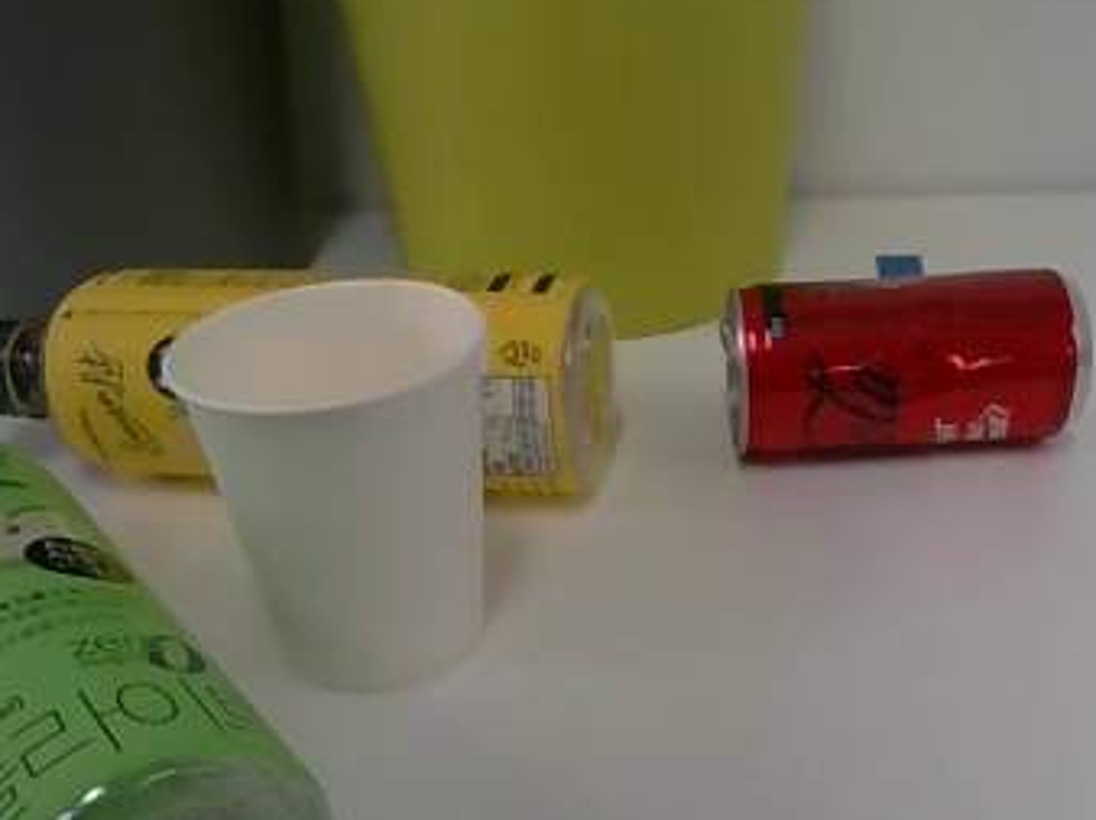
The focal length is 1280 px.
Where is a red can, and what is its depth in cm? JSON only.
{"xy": [909, 364], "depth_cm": 37.1}
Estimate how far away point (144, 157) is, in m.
0.470
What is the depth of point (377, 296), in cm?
31.2
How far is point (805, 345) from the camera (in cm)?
37.0
